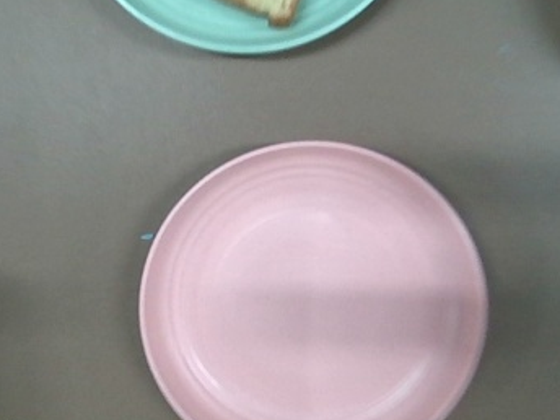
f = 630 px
Tell me how far into the scene the spot at column 360, row 310 sits, measured from the camera.
0.385 meters.
Guess how far the spot at column 337, row 352 is from the lens.
0.388 meters.
Distance of the spot at column 551, row 371 from the lens?
0.393 meters.
How far would I have to move to get from the spot at column 12, row 77 to the spot at column 222, row 321 in a straight line?
0.192 meters.
Give me the range from the camera to the spot at column 502, row 44.
0.367 meters.
distance camera the spot at column 282, row 368
0.389 meters.
